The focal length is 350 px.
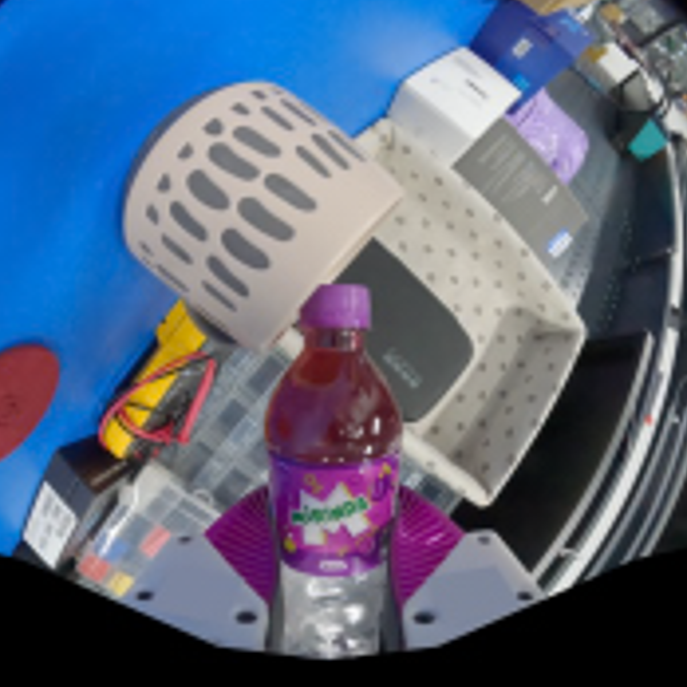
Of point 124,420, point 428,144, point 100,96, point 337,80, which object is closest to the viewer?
point 100,96

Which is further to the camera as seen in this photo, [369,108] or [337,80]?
[369,108]

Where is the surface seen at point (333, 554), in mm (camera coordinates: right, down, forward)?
(-3, 71, 100)

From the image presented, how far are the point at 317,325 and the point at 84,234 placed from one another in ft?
0.339

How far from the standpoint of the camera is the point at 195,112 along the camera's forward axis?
3.51 inches

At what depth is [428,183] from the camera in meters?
0.347

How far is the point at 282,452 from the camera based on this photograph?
4.12 inches

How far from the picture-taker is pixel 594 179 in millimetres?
759

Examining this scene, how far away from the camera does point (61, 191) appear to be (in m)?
0.076

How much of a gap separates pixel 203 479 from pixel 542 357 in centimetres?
42.8

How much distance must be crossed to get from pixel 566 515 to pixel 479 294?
28.7 centimetres

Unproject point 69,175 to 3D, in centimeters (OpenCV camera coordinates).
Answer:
(-8.9, -5.6, 7.5)

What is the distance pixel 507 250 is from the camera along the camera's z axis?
1.143ft

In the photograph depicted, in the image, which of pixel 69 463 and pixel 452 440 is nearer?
pixel 69 463

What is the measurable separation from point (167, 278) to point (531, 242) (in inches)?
17.33

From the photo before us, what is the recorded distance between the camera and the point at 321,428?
0.331ft

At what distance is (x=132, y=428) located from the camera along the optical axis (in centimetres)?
23.5

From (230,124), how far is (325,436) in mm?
105

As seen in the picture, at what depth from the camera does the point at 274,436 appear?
4.25 inches

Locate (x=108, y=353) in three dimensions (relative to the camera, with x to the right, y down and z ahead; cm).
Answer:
(-16.1, 0.6, 19.8)

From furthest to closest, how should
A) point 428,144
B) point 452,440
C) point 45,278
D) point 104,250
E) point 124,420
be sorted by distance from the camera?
point 452,440 → point 428,144 → point 124,420 → point 104,250 → point 45,278

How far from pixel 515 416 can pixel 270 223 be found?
35.7 centimetres
